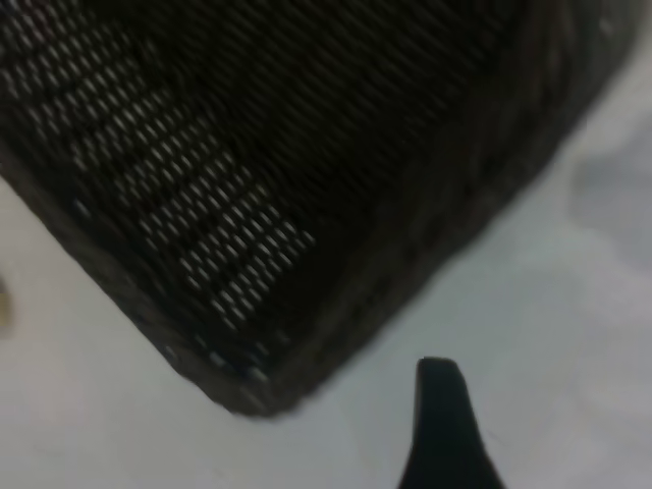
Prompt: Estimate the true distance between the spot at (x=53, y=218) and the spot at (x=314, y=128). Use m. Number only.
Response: 0.115

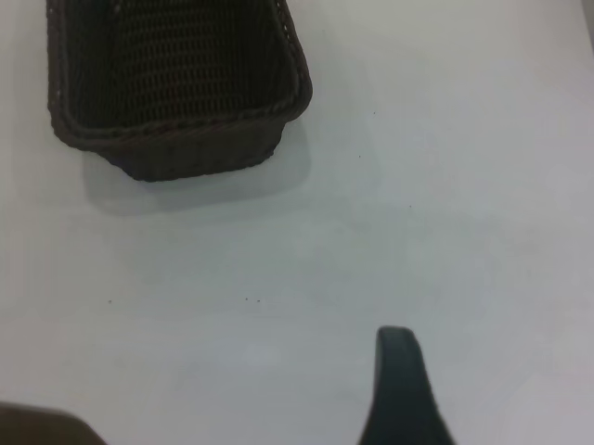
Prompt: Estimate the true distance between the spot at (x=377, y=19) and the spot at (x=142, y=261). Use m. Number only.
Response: 0.378

